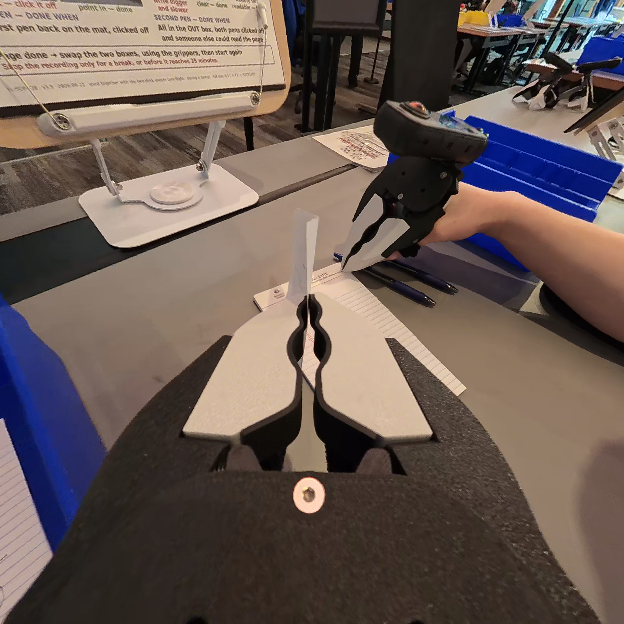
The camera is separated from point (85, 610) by 3.7 cm.
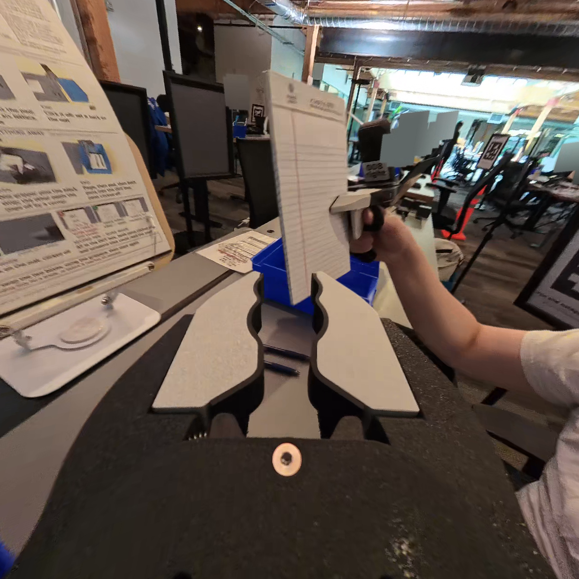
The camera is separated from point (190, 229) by 213.6 cm.
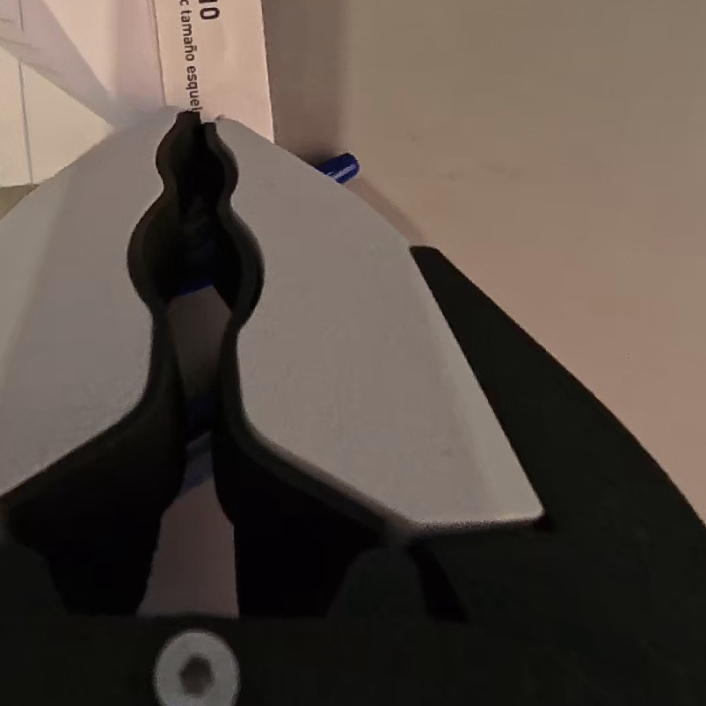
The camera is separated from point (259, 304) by 8.5 cm.
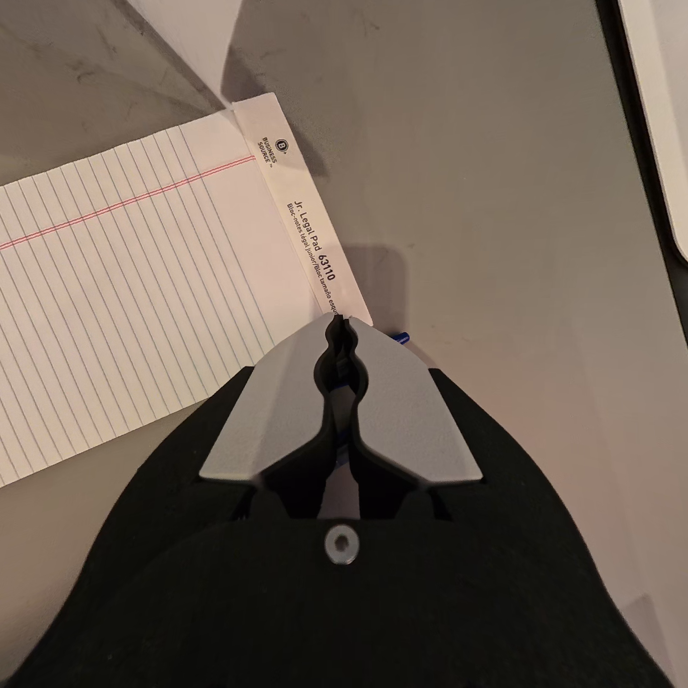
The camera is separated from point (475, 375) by 15.6 cm.
